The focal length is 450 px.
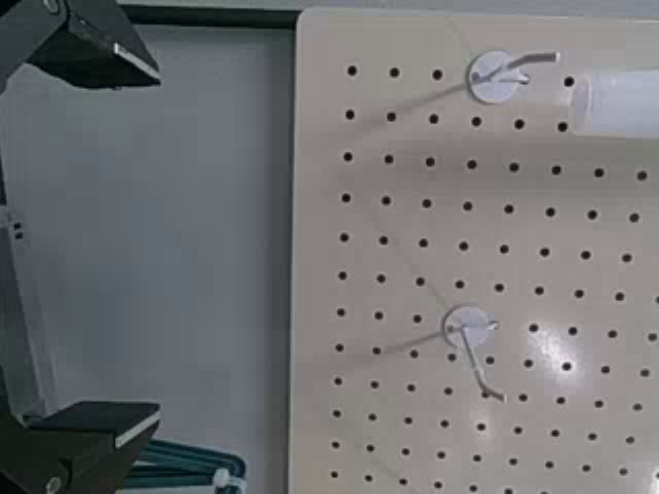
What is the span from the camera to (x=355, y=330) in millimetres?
341

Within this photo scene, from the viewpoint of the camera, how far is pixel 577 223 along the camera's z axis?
11.68 inches

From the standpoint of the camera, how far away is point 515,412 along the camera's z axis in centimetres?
33.2

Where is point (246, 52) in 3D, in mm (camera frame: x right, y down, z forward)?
(-60, -143, 336)

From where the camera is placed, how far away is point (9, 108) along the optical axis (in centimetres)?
38.0

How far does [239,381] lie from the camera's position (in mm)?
400

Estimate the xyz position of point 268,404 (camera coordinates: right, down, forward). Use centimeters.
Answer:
(-5.3, 14.0, 40.1)

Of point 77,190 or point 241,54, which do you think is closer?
point 241,54

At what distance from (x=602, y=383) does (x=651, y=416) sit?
0.157ft

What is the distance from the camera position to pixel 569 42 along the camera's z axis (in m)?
0.275

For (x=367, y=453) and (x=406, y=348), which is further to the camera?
(x=367, y=453)

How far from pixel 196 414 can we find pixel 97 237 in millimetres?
177

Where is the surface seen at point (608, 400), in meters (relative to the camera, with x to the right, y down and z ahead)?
(0.212, 0.117, 0.318)

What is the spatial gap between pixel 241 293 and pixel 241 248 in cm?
3.9

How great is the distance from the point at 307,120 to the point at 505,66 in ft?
0.438

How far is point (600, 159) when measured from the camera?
286 mm

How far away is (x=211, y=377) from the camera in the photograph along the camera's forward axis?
40.4 centimetres

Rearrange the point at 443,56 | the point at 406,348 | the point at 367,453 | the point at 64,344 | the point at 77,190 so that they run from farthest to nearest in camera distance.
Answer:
the point at 64,344 > the point at 77,190 > the point at 367,453 > the point at 406,348 > the point at 443,56

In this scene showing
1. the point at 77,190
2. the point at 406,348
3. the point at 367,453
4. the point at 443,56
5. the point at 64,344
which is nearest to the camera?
the point at 443,56

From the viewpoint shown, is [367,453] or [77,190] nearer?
[367,453]

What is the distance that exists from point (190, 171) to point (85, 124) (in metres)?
0.090

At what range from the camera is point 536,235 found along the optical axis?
0.303 m

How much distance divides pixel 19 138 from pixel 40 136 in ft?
0.060
